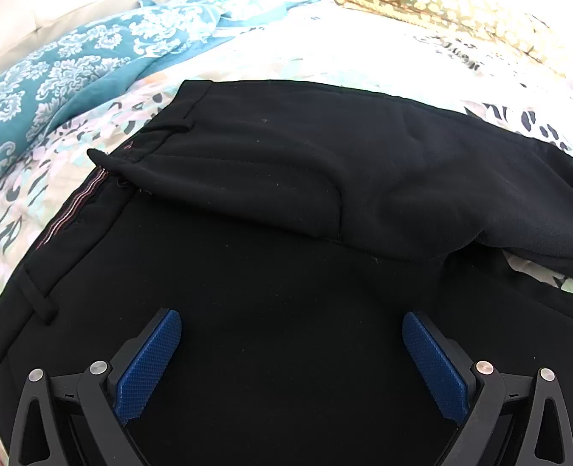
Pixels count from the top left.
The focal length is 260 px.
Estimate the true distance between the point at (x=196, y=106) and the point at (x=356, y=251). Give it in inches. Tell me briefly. It comes to 7.2 inches.
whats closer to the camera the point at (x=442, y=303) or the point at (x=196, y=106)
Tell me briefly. The point at (x=442, y=303) is closer.
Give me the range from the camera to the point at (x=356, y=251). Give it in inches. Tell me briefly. 4.5 inches.
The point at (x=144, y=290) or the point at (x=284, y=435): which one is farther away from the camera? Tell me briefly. The point at (x=144, y=290), I'd say.
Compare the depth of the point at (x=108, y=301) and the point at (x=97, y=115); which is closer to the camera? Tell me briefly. It's the point at (x=108, y=301).
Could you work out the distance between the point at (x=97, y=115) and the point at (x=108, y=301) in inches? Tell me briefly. Looks like 11.6 inches.
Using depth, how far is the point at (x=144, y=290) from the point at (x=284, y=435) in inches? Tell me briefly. That's roughly 3.3 inches.
